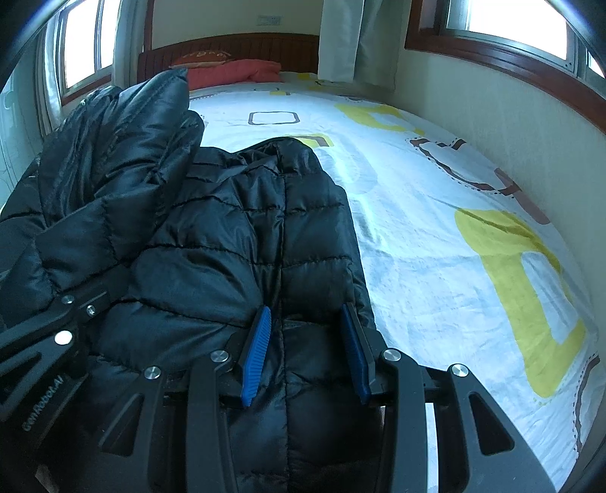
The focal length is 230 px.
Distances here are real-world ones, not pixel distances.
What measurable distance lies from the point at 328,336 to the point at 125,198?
0.131m

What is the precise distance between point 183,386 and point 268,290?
0.072m

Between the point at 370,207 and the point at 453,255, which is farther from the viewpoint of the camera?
the point at 370,207

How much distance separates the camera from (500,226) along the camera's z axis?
214 millimetres

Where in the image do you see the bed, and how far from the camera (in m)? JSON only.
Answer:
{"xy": [435, 234], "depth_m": 0.193}

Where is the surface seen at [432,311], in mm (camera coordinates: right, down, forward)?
(87, 39, 141)

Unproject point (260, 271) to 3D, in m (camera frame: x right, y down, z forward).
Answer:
(-0.026, 0.009, 0.127)

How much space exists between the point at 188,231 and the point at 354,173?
20.2 centimetres

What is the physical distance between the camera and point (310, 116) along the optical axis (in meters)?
0.447

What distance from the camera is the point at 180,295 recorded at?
0.349 feet

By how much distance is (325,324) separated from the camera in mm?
115

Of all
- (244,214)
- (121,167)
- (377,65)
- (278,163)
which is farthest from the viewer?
(377,65)

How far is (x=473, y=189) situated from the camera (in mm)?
271

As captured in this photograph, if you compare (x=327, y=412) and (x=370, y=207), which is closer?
(x=327, y=412)

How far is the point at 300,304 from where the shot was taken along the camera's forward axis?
0.387 ft

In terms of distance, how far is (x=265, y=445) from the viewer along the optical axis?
7.5 centimetres

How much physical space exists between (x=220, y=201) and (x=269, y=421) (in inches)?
5.06

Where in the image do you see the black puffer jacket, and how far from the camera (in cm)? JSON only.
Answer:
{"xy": [235, 234], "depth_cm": 12.9}

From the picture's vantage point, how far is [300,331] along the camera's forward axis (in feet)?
0.374
